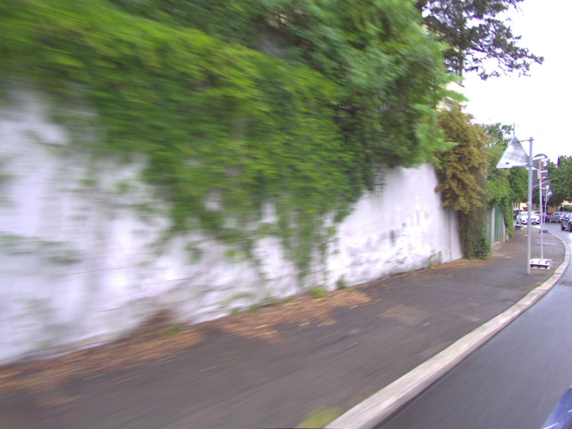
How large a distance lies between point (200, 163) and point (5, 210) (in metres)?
1.84

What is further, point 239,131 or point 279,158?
point 279,158

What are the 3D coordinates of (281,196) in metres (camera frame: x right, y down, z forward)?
(-0.06, -0.25, 5.07)

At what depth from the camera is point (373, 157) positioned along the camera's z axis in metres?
6.41

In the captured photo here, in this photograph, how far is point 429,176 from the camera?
28.7 ft

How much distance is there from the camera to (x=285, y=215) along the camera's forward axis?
511cm

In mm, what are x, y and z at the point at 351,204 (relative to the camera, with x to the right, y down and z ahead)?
(1183, -171, 6308)

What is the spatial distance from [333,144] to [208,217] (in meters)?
2.59

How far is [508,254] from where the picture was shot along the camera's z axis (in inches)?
461

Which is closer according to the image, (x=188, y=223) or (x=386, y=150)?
(x=188, y=223)

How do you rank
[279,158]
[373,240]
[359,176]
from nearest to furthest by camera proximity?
[279,158]
[359,176]
[373,240]

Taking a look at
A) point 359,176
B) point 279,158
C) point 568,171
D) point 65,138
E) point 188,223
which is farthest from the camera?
point 568,171

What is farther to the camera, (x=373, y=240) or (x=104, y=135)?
(x=373, y=240)

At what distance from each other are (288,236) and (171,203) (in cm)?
186

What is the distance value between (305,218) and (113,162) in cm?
276

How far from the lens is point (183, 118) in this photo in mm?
3995

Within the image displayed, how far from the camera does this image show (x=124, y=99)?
11.2 ft

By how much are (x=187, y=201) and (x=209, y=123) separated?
0.96m

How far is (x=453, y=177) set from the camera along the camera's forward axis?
904 centimetres

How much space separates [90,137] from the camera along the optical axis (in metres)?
3.39

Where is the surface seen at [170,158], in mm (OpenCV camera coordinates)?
(-1218, -569, 3796)

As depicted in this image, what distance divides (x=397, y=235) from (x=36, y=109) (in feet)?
20.9

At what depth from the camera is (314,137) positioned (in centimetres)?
534
